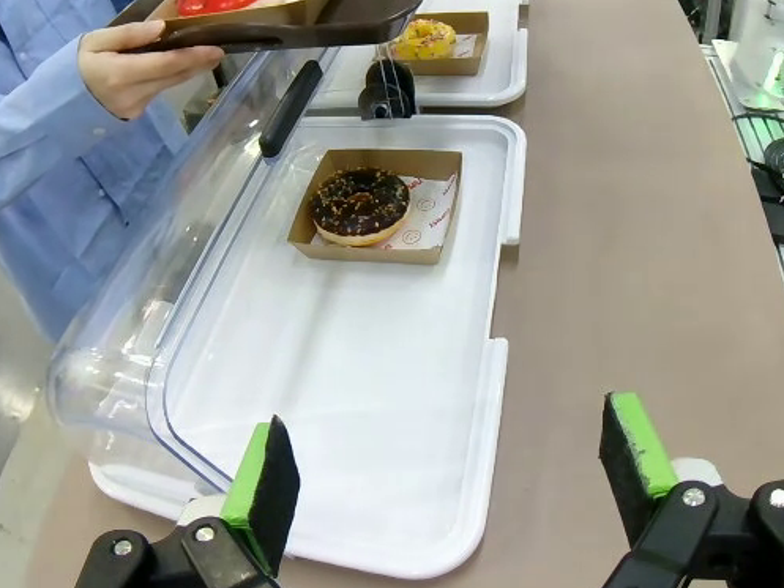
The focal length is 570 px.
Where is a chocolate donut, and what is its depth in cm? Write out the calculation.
Pixel: (358, 205)
Edge pixels: (311, 206), (407, 206)
Span in the image = 407 - 311 = 96 px
Real span ≈ 9.1 cm
Depth = focal length * real span / span in the image = 570 * 9.1 / 96 = 54.0 cm
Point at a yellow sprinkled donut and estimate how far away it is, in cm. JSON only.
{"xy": [429, 40], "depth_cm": 71.5}
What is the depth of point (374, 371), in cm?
43.7
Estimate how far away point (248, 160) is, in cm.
32.5
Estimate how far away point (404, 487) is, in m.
0.370
